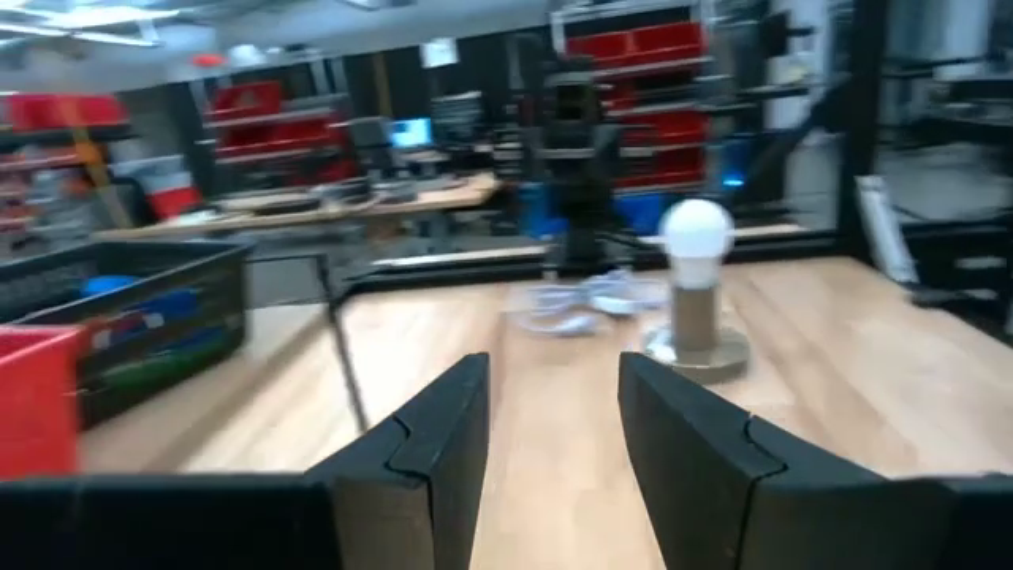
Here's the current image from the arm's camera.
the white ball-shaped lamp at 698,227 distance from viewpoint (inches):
17.1
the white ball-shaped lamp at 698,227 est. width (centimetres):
5.6
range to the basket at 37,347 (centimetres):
31.4
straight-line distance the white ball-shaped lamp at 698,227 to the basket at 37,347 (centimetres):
47.7
